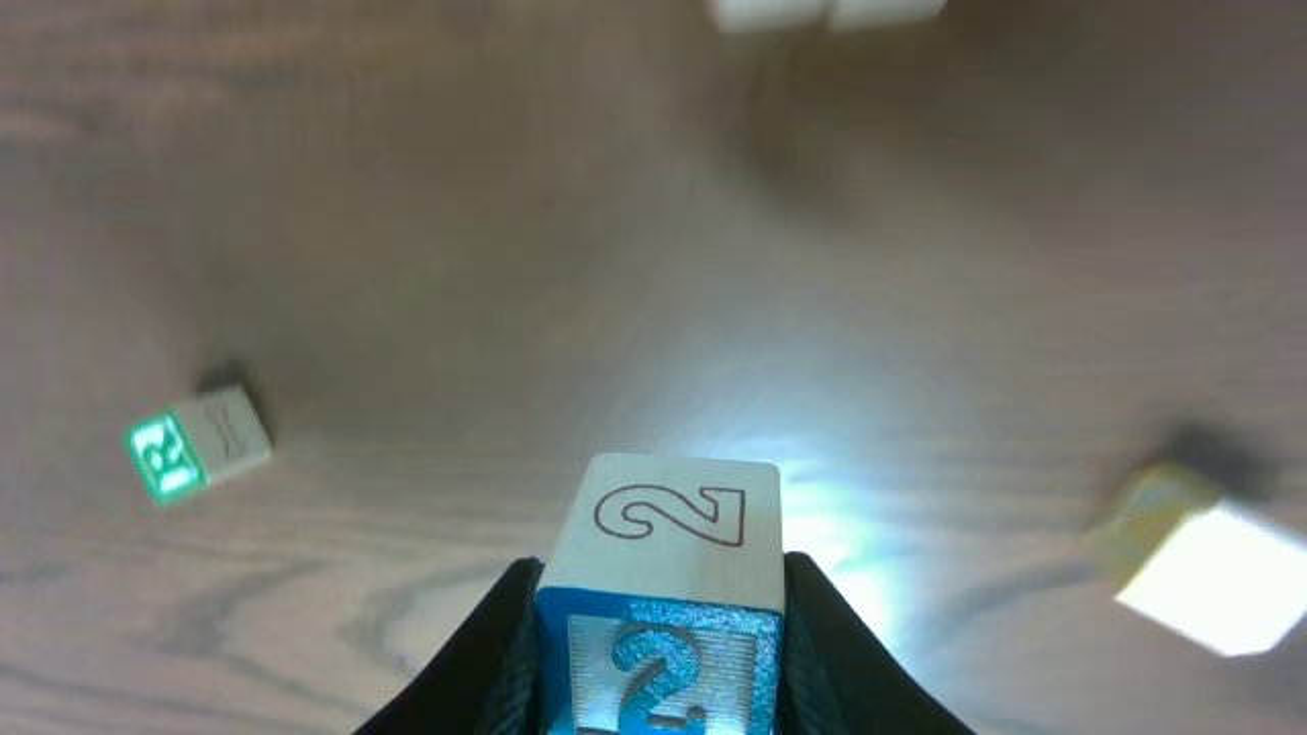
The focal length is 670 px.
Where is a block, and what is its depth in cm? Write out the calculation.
Location: (660, 595)
Endpoints: (538, 594), (783, 594)
Size in the image = 783 - 538 = 245 px
True size ~ 2.9 cm
Distance from the camera = focal length * true size / size in the image = 670 * 2.9 / 245 = 7.9 cm
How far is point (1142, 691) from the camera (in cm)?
19.8
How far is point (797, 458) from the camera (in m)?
0.210
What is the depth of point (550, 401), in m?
0.227
